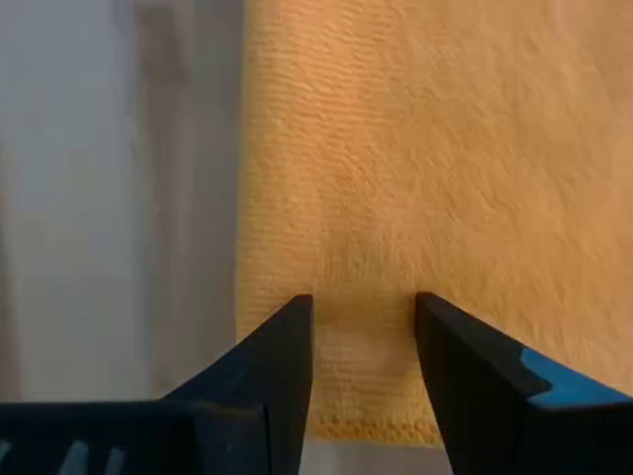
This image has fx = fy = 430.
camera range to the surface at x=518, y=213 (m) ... 0.112
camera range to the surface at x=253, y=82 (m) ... 0.113
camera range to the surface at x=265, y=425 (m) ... 0.057
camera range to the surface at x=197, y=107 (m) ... 0.120
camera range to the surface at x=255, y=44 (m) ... 0.113
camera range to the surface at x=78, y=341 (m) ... 0.122
